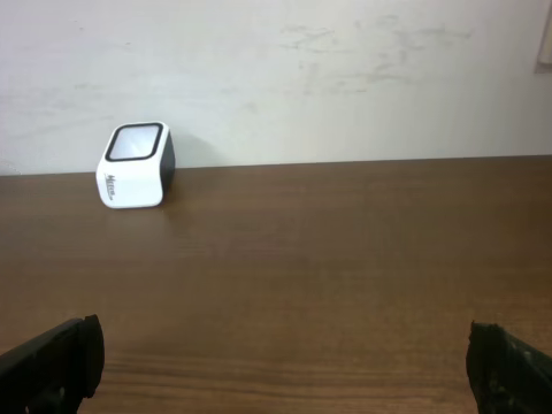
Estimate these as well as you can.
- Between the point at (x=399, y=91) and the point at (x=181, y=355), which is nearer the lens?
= point at (x=181, y=355)
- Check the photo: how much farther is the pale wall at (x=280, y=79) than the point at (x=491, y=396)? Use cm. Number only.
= 48.0
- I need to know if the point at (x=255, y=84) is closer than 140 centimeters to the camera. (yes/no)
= yes
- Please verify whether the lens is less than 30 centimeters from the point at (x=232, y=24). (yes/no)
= no
